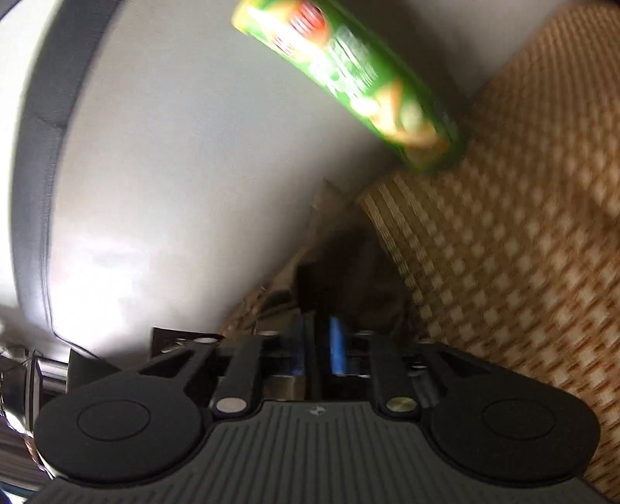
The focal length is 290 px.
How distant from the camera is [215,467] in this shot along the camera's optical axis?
0.040 m

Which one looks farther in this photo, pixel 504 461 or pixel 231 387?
pixel 231 387

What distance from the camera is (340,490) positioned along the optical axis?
3.7 centimetres

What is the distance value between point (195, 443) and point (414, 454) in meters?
0.042

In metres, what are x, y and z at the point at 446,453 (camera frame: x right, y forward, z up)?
(0.025, 0.042, -0.035)

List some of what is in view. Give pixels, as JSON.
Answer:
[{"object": "green snack can", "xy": [349, 81]}, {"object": "white backrest", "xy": [174, 175]}]

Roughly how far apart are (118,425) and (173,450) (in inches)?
0.62

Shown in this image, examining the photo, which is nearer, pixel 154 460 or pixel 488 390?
pixel 154 460

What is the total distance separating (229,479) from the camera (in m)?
0.038

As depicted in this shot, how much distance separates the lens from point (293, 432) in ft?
0.169

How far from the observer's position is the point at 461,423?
1.94 inches

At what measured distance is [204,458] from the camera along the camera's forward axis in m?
0.042

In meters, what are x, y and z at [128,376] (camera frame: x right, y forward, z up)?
(-0.051, 0.062, -0.029)

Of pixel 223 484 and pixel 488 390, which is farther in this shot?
pixel 488 390

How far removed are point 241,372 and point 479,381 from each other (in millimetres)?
64

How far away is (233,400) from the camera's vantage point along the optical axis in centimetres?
6.0

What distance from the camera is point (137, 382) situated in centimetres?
6.0
